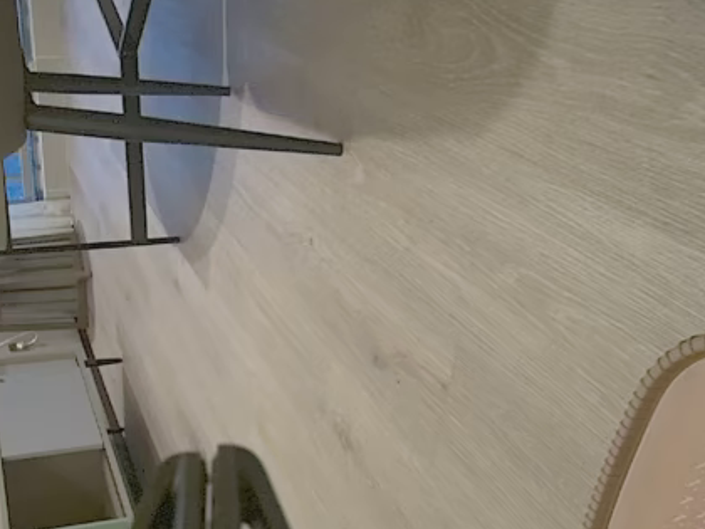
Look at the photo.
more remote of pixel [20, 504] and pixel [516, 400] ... Pixel [20, 504]
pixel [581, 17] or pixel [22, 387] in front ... Pixel [581, 17]
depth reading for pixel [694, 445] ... 49.4 cm
